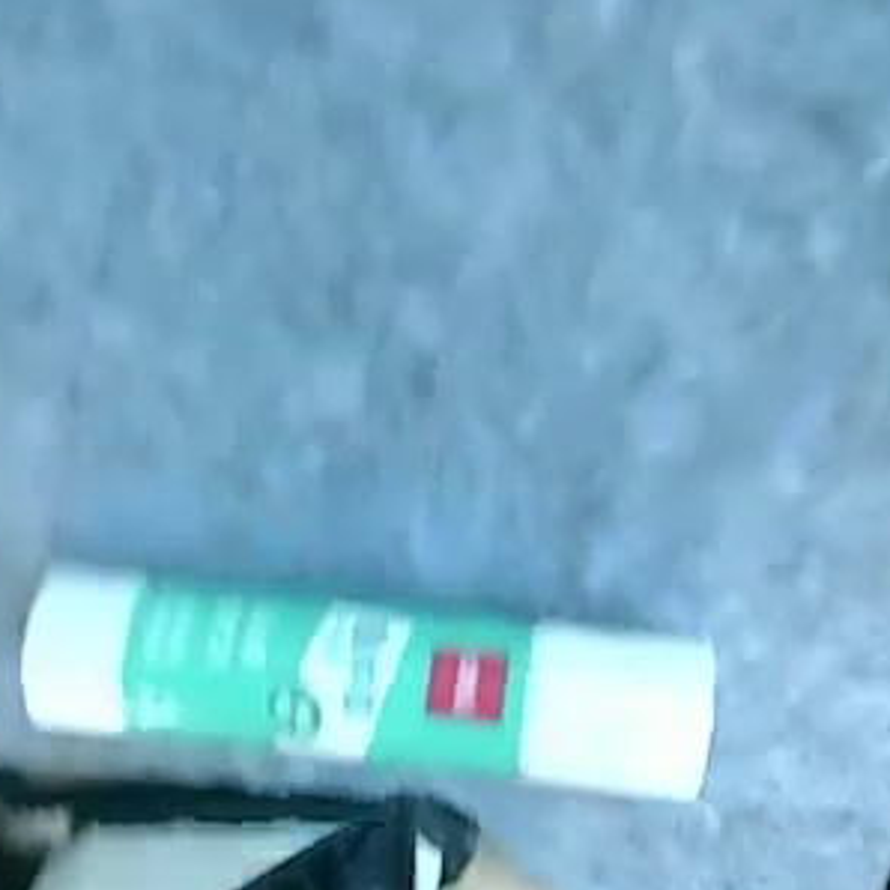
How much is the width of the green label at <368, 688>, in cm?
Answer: ~2 centimeters
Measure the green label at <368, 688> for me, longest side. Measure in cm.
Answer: ~5 centimeters
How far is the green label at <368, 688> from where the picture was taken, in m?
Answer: ~0.16 meters
